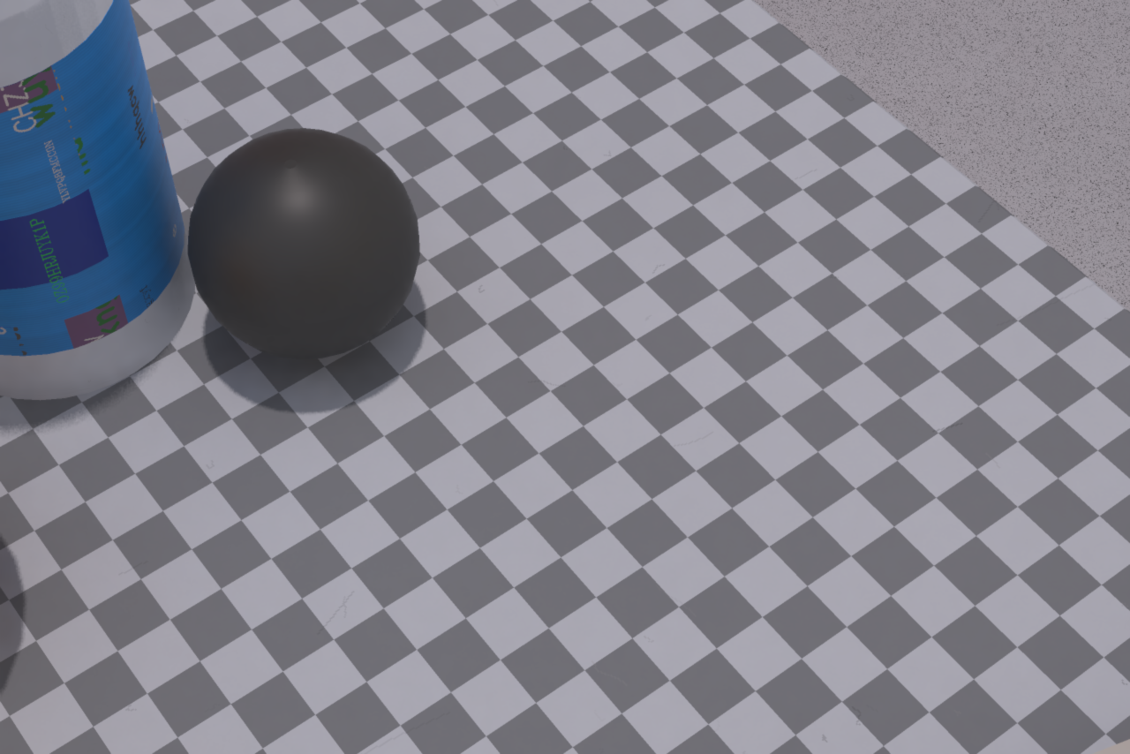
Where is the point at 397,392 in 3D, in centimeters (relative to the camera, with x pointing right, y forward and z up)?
(-3.5, 40.6, -0.3)

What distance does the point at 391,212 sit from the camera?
387 mm

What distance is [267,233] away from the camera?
14.82 inches

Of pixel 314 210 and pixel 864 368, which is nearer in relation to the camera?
pixel 314 210

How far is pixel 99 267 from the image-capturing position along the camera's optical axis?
38.2 centimetres

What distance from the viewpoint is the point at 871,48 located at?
1.61 meters

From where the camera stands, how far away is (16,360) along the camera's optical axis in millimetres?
395

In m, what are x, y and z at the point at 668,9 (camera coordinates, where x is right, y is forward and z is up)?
(0.026, 0.477, 0.091)

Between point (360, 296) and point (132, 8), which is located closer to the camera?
point (360, 296)

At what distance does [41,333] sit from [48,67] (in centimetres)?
6.7

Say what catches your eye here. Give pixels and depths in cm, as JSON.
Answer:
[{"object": "ball", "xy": [304, 244], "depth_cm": 37.6}]

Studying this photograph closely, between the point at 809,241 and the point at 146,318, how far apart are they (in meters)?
0.14

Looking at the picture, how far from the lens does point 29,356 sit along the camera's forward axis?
39.4cm

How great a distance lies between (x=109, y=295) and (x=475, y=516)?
86 millimetres

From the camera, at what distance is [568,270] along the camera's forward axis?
1.397 ft

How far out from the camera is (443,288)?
0.42 m

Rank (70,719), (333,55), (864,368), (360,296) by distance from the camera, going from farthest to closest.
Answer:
(333,55) → (864,368) → (360,296) → (70,719)

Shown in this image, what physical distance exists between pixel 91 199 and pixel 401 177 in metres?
0.09
